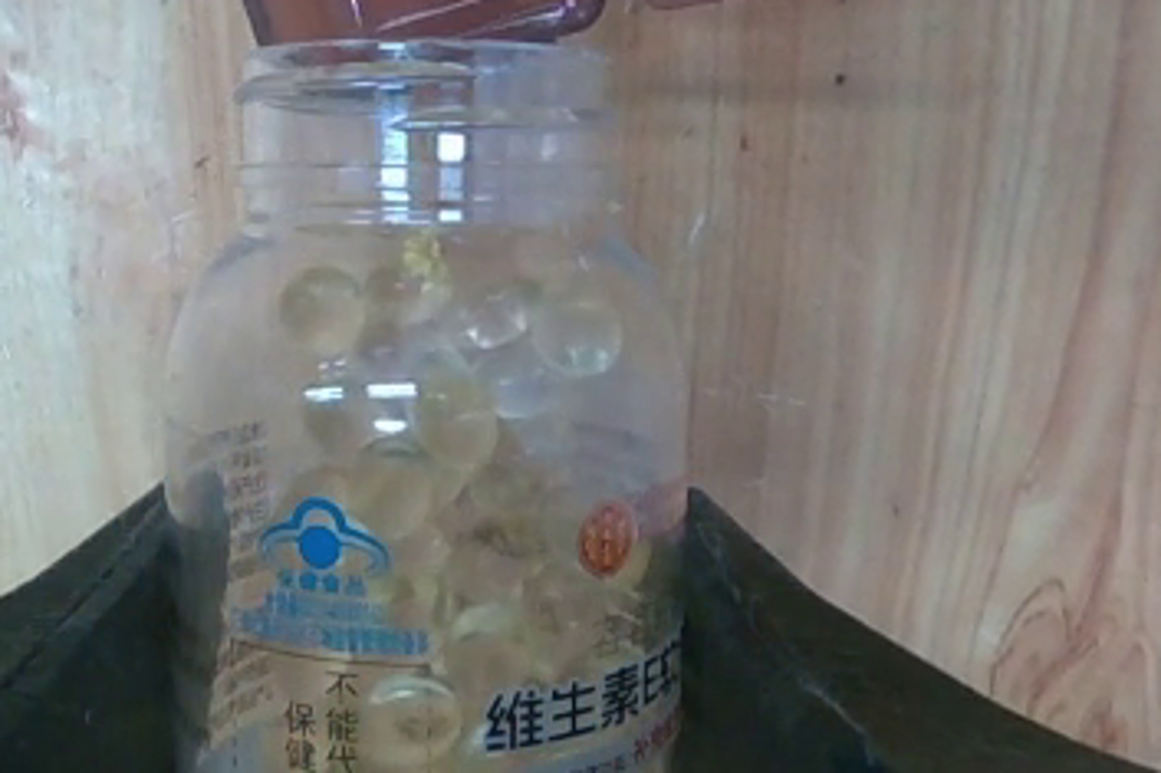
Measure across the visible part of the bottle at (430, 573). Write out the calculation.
Physical size ≈ 4.6 cm
Edge pixels: (175, 573), (679, 573)
Apparent size = 679 − 175 = 504 px
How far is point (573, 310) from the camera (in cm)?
10.9
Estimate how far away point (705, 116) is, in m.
0.169
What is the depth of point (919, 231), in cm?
17.7
